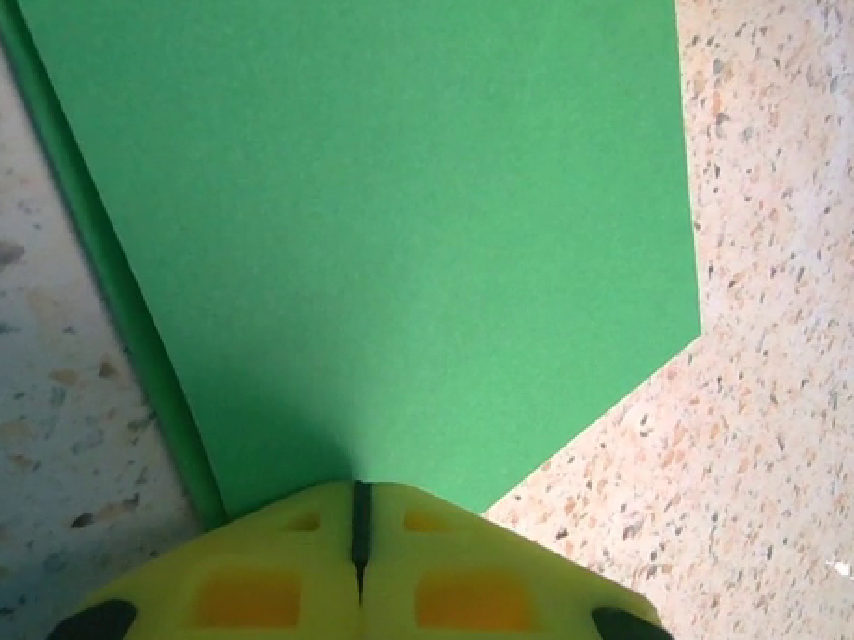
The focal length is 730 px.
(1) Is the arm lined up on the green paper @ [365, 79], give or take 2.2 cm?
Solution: no
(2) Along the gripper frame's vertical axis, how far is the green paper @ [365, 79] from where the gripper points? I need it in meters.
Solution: The gripper should go 0.053 m up.
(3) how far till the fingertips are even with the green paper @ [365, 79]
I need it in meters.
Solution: 0.018 m along the approach axis.
